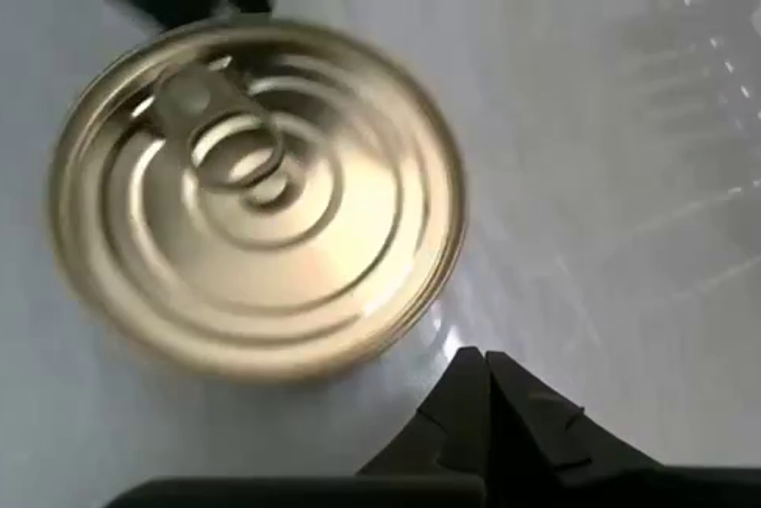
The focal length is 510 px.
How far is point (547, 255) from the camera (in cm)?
16.8
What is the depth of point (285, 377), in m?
0.102
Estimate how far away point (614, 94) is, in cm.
19.5
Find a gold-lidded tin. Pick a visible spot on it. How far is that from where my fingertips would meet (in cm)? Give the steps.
Where the fingertips would meet: pixel (482, 369), depth ≈ 10.9 cm
Gold-lidded tin: pixel (260, 197), depth ≈ 11.1 cm
Ahead = object depth - fingertip depth = 11.1 - 10.9 = 0.2 cm
Right of the fingertips ≈ -4.9 cm
Down from the fingertips ≈ -3.7 cm
Distance = √(ahead² + right² + down²) = √(0.2² + (-4.9)² + (-3.7)²) = 6.1 cm
